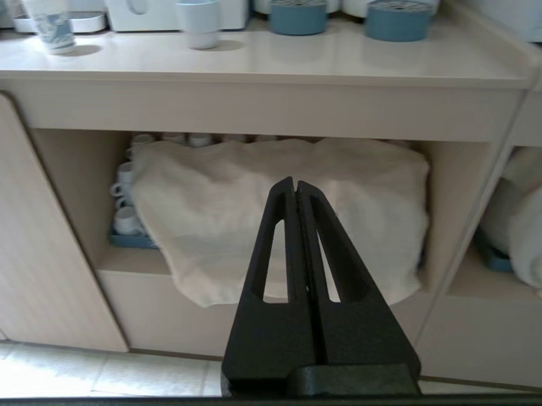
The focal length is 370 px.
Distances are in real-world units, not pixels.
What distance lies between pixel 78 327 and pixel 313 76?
974 millimetres

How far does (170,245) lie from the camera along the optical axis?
884 millimetres

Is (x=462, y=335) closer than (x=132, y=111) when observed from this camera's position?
No

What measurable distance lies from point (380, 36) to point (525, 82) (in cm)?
27.0

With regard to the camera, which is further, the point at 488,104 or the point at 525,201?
the point at 525,201

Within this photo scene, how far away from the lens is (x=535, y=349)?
0.935 metres

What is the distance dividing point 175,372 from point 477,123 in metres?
1.033

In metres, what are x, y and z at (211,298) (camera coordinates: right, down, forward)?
(-0.146, 0.232, 0.896)

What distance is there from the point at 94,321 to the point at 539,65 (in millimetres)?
1135

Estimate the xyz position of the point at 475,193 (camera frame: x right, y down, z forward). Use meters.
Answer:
(0.367, -0.017, 0.668)

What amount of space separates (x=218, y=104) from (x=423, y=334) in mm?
768

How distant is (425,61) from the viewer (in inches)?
23.49

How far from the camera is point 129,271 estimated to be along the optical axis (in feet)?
2.974

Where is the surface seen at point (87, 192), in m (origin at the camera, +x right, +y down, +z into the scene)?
(-0.433, -0.026, 0.857)

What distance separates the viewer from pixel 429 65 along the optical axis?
1.908ft

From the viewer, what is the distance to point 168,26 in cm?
76.3

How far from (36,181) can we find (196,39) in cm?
42.4

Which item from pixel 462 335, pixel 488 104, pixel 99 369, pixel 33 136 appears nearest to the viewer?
pixel 488 104

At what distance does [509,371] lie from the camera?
1.010 m

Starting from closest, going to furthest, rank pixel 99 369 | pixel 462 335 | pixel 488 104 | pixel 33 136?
1. pixel 488 104
2. pixel 33 136
3. pixel 462 335
4. pixel 99 369

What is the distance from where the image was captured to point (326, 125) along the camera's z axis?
60.7 cm

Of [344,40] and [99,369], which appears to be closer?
[344,40]

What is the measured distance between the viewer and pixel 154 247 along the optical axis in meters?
0.956
